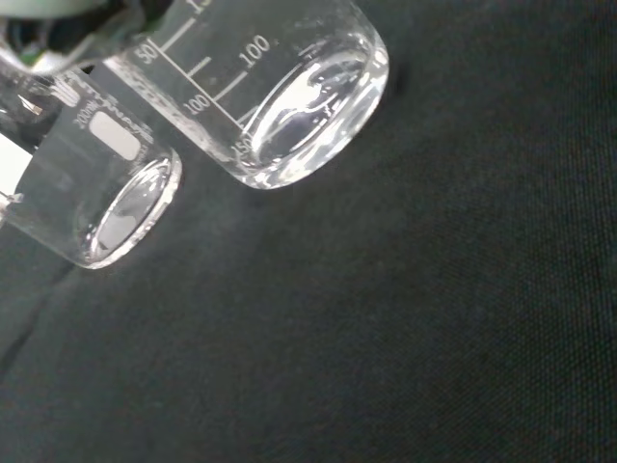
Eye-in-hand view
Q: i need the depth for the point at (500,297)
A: around 10 centimetres
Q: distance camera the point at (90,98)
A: around 22 centimetres
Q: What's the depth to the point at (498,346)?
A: around 10 centimetres
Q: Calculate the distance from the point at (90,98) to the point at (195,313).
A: around 10 centimetres
